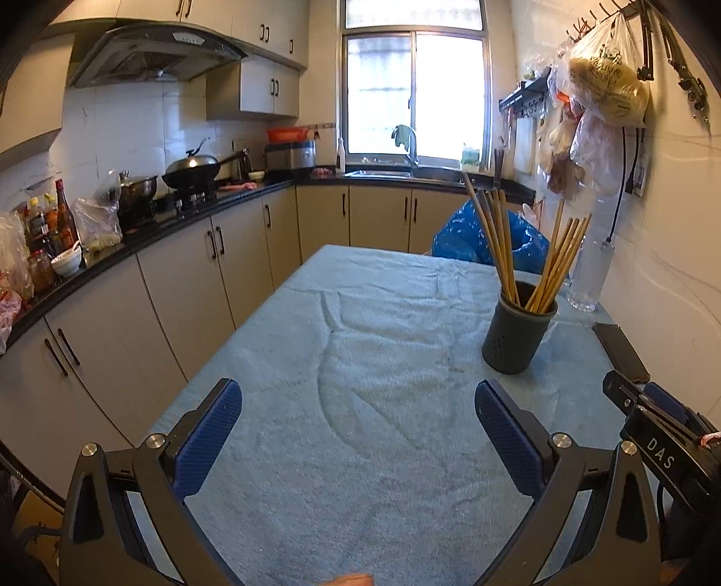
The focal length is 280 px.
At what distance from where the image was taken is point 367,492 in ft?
0.651

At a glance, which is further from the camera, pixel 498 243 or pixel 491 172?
pixel 491 172

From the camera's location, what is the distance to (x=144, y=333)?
2.456 feet

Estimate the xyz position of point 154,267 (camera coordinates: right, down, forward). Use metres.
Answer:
(-0.704, -0.115, 0.759)

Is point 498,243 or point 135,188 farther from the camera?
point 135,188

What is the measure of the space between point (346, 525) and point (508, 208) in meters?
1.574

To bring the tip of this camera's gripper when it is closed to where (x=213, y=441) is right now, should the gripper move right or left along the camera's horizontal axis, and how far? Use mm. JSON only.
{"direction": "left", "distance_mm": 50}

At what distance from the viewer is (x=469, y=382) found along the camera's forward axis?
312mm

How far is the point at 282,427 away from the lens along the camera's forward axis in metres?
0.255

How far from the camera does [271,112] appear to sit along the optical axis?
150.4cm

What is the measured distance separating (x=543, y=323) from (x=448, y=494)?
0.216m

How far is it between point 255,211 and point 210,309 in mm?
546

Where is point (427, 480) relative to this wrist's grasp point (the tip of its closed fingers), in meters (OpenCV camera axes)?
(0.063, 0.128, 0.077)

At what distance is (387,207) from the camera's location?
1.526 m

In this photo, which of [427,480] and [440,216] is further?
[440,216]

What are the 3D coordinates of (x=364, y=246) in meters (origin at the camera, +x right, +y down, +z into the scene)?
(0.036, -0.332, 1.695)

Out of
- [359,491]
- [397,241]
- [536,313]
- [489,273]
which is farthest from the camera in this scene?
[397,241]

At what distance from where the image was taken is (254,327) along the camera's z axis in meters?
0.396

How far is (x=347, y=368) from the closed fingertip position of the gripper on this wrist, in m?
0.208

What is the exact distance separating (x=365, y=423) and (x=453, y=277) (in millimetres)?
386

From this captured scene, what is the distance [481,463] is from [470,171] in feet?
6.634

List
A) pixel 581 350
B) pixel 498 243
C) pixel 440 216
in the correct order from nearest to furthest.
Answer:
pixel 498 243
pixel 581 350
pixel 440 216

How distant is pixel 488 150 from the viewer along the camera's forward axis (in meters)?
1.648

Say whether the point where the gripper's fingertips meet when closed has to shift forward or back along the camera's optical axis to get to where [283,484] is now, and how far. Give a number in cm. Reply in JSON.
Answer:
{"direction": "forward", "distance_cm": 7.0}

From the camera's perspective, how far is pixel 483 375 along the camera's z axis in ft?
1.049

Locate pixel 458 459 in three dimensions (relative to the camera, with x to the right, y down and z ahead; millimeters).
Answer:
(95, 153, 223)

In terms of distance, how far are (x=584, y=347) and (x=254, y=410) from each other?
50.5 centimetres
